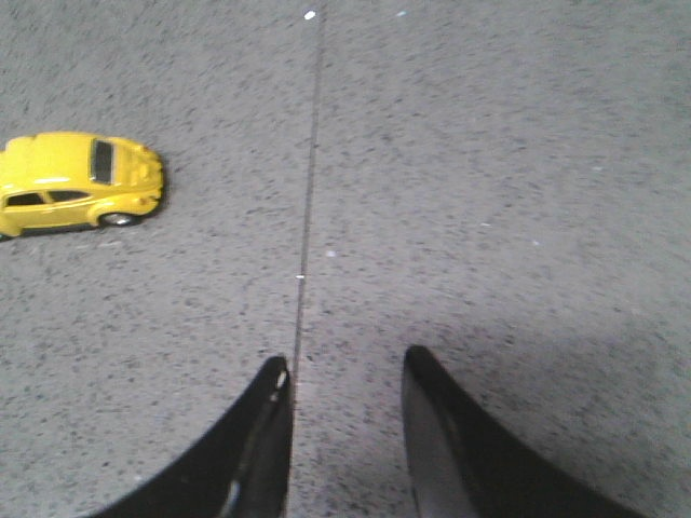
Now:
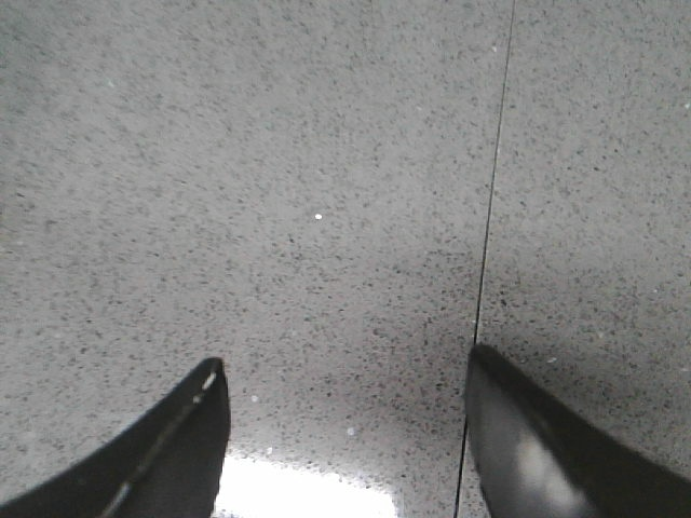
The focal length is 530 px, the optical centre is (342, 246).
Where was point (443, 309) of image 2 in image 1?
[265, 269]
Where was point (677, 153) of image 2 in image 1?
[493, 93]
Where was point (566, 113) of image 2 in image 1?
[382, 67]
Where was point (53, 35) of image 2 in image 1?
out of view
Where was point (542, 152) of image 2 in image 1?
[361, 104]
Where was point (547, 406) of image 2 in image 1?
on the gripper
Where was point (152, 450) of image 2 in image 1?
on the gripper
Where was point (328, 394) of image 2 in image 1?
[132, 381]
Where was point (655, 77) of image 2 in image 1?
[466, 27]
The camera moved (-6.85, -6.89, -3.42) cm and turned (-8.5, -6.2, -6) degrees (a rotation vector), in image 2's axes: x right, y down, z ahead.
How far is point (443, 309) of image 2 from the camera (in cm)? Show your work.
Match in image 1: (265, 269)
Lens distortion: small
Corrected for the turn = (265, 269) rotated by (8.5, 6.2, 6) degrees = (325, 185)
Parallax in y = 185 - 309 = -124 px
Pixels from centre = 185 - 246 = -61 px
Depth = (focal length × move down - pixels from centre × move ahead) / parallax = (530 × (-6.89) - (-61) × (-3.42)) / (-124) = (-3651.7 - 208.62) / (-124) = -3860.32 / (-124) = 31.1 cm
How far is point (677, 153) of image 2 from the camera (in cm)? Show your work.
Match in image 1: (493, 93)
Lens distortion: small
Corrected for the turn = (493, 93) rotated by (8.5, 6.2, 6) degrees = (589, 17)
Parallax in y = 17 - 153 = -136 px
Pixels from centre = 17 - 246 = -229 px
Depth = (focal length × move down - pixels from centre × move ahead) / parallax = (530 × (-6.89) - (-229) × (-3.42)) / (-136) = (-3651.7 - 783.18) / (-136) = -4434.88 / (-136) = 32.6 cm
